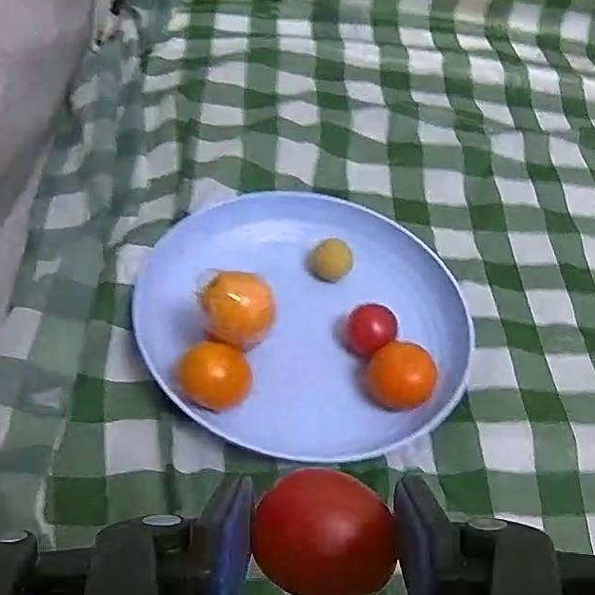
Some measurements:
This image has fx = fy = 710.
Which direction, right or left, gets the green-white checked cloth near (537,66) over to the small yellow fruit near (329,259)? Answer: Left.
In the wrist camera image, does the green-white checked cloth near (537,66) need to be moved right or left to be at the blue plate near (280,228)? Answer: Left.
Can you confirm whether the blue plate near (280,228) is wider than 0.09 m? Answer: Yes.
Toward the blue plate near (280,228), does the green-white checked cloth near (537,66) need to move up or down in the image? Answer: Down.
Up or down in the image: which way must the green-white checked cloth near (537,66) move to reach the small red tomato near (372,329)? Answer: Down.
To reach the small red tomato near (372,329), does the green-white checked cloth near (537,66) need to go left or right, judging by the image? Answer: Left.
If the green-white checked cloth near (537,66) is the reference, is the small red tomato near (372,329) closer to the camera or farther away? Answer: Closer.
Okay, so there's the green-white checked cloth near (537,66). Is the small yellow fruit near (329,259) closer to the camera than that, or farther? Answer: Closer.
